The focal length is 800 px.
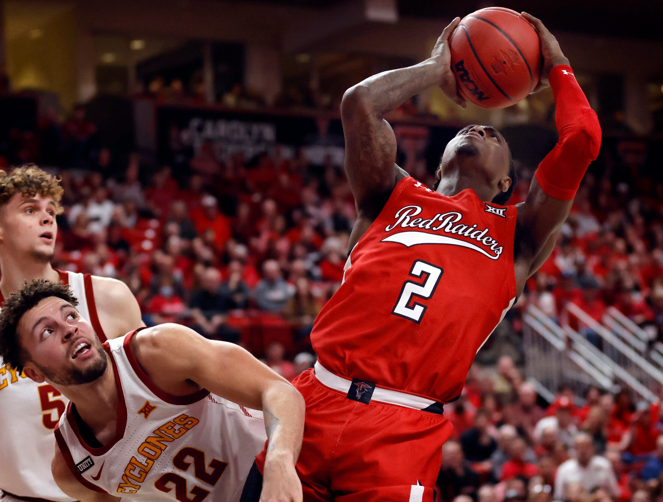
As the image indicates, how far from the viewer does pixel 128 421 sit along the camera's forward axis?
8.77ft

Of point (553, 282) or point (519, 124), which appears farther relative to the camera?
point (519, 124)

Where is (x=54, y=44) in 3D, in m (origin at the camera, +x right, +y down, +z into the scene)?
(-5.43, -4.05, 15.76)

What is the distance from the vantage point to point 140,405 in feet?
8.73

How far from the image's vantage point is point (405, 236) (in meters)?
2.65

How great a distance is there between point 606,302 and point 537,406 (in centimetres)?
287

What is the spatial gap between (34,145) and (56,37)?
434cm

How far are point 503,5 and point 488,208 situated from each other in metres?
12.6

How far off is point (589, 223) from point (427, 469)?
1315 centimetres

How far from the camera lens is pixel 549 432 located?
27.9ft

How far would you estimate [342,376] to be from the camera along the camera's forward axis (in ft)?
8.37

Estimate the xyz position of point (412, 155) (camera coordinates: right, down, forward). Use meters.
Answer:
(1.53, -1.81, 15.18)

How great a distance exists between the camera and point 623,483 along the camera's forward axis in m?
8.33

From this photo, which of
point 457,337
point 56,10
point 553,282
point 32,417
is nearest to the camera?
point 457,337

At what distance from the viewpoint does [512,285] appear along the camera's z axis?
2.68 meters

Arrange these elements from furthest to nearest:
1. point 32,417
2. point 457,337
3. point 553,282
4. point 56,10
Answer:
point 56,10 > point 553,282 > point 32,417 > point 457,337

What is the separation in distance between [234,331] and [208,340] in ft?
20.6

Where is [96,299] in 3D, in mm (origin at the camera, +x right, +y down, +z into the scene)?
(-999, 205, 3425)

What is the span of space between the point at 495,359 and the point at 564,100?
7996mm

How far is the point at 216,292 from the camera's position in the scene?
30.5 ft

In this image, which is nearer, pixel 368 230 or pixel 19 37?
pixel 368 230

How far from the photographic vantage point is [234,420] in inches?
112

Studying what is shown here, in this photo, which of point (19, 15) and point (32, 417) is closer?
point (32, 417)
